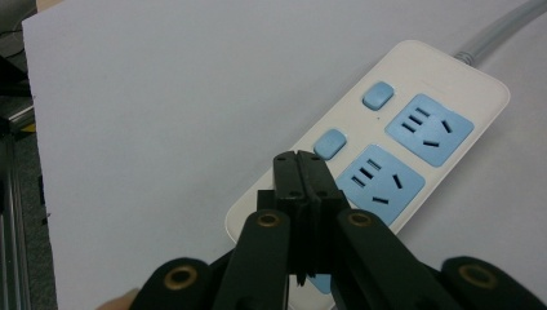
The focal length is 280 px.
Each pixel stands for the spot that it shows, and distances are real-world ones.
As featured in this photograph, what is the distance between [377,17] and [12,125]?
5.234ft

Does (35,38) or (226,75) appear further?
(35,38)

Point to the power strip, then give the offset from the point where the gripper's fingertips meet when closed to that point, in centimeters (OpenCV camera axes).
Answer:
[388, 147], offset (5.4, -1.1, 3.9)

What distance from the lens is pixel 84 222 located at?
20.2cm

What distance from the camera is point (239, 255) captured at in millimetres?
60

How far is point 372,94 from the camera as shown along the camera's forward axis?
16.5cm

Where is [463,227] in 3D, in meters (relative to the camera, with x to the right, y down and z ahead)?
(0.109, 0.042, 0.159)

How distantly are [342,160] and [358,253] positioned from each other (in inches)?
3.88

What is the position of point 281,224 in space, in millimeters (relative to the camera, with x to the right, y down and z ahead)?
(2, 18, 71)

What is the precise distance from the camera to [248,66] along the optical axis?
23.3cm

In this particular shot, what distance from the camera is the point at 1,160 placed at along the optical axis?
117.2cm

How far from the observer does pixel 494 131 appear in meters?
0.177

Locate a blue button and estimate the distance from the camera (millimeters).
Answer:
(332, 144), 158 millimeters

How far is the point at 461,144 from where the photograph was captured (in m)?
0.147

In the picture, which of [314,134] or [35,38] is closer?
[314,134]

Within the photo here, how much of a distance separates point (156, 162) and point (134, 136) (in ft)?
0.111

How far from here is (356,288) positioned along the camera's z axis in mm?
64

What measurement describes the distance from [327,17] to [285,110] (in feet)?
0.318

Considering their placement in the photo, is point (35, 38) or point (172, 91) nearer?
point (172, 91)
